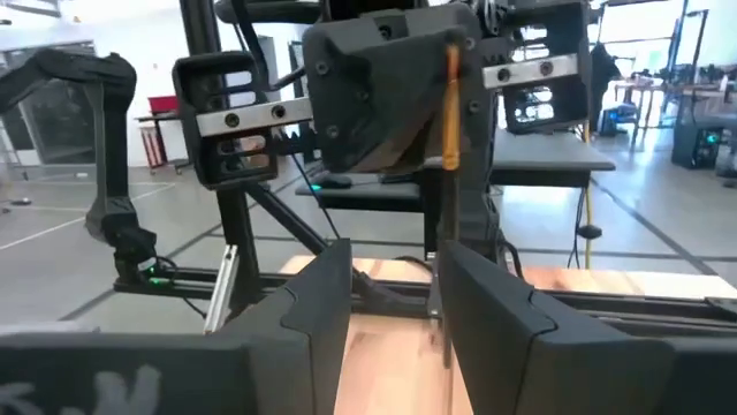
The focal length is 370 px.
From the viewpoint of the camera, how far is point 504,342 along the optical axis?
0.222 ft

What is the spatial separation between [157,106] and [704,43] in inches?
263.20

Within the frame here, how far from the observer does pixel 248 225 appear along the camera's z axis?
0.587m

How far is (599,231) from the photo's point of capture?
40.93 inches

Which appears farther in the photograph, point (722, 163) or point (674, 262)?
point (722, 163)

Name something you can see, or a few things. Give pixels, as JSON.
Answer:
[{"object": "orange-handled brush", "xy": [453, 115]}]

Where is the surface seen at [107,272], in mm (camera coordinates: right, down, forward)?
(-1792, 438, 2568)

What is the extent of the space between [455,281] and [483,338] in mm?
18

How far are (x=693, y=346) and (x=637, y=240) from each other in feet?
10.592

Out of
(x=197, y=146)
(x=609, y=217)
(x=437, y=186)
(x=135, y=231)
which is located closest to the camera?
(x=197, y=146)

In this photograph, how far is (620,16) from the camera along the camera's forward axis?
14.216 feet

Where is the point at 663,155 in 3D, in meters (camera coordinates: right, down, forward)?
(3.815, -0.697, 4.710)

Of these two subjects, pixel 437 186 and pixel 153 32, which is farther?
pixel 153 32

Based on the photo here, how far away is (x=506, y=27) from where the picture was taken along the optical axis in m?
0.175

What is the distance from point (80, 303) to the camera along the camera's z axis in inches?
86.52

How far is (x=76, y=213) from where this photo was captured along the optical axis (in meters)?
3.694

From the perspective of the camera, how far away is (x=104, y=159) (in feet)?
1.977

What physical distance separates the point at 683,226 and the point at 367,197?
301.0 cm
